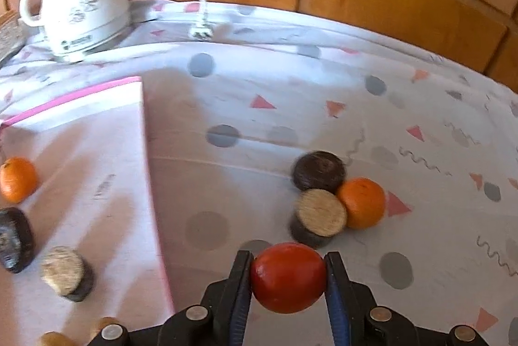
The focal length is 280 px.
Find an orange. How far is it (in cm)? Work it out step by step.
Position in the image: (364, 199)
Endpoints: (354, 178), (372, 225)
Size in pixels = √((372 − 354)² + (225 − 178)²) = 50 px
Real size ≈ 3.8 cm
Distance from the camera = focal length × real size ÷ size in pixels = 280 × 3.8 ÷ 50 = 21.3 cm
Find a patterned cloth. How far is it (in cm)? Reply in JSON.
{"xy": [477, 237], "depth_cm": 23.2}
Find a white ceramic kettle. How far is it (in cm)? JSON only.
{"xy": [85, 9], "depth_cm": 26.7}
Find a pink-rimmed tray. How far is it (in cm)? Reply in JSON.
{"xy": [85, 140], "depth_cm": 22.1}
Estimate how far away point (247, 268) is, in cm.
10.6
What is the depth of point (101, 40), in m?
0.324
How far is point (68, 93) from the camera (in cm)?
25.5
